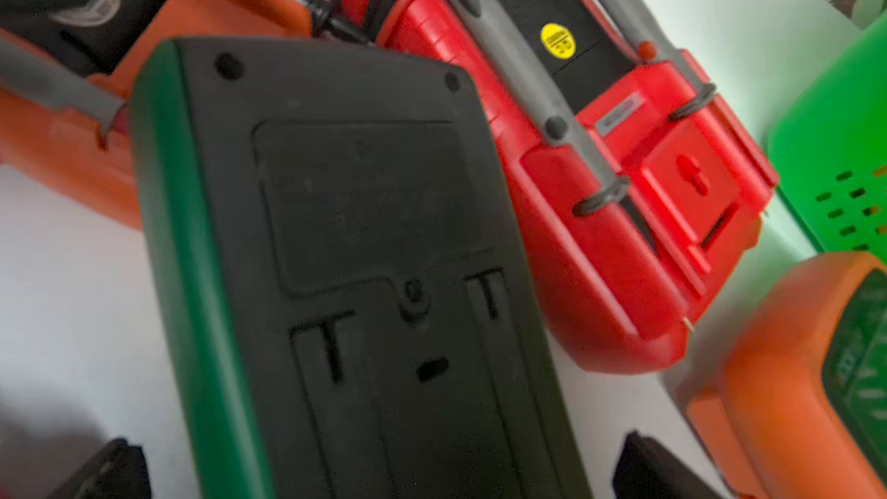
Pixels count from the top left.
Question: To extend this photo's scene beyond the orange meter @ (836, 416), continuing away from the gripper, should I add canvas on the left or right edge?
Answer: Right.

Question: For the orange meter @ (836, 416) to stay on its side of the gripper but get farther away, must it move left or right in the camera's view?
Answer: Right.

